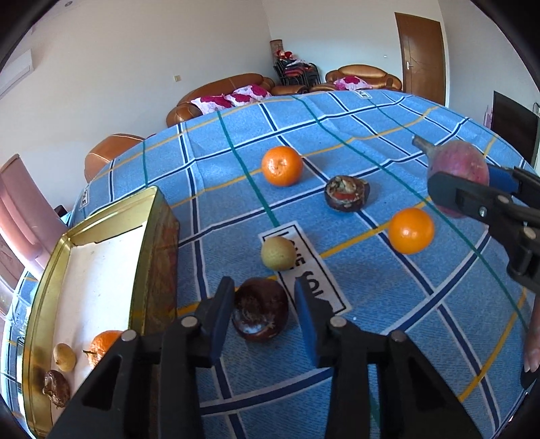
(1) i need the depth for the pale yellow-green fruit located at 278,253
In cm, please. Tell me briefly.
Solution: That's 14.5cm.
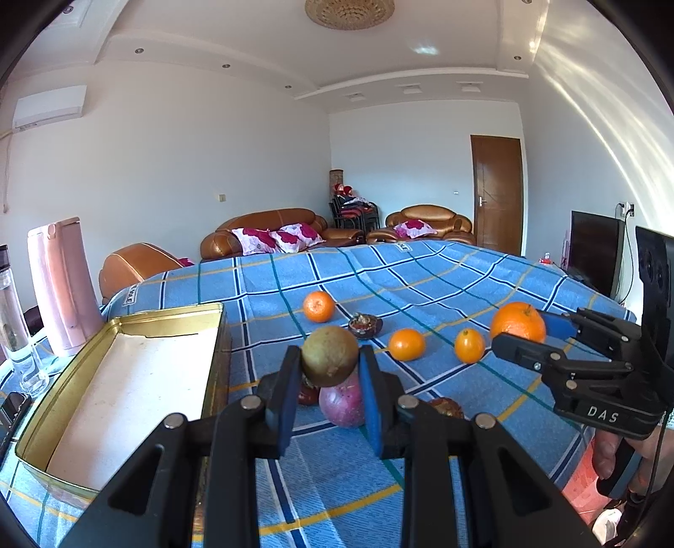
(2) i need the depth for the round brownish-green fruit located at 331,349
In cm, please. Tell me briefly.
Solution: That's 10.8cm.
